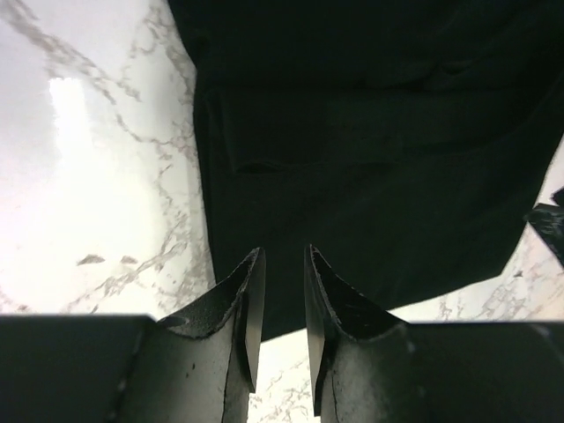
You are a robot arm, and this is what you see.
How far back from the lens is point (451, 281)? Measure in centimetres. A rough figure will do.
I'd estimate 32 centimetres.
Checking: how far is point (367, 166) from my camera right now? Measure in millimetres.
229 millimetres or so.
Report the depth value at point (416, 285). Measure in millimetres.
I'd estimate 311 millimetres.
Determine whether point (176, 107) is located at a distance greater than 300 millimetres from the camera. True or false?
False.
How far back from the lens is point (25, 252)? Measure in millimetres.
Looks like 187 millimetres.
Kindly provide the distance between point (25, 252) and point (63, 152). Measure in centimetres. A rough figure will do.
I'd say 6 centimetres.
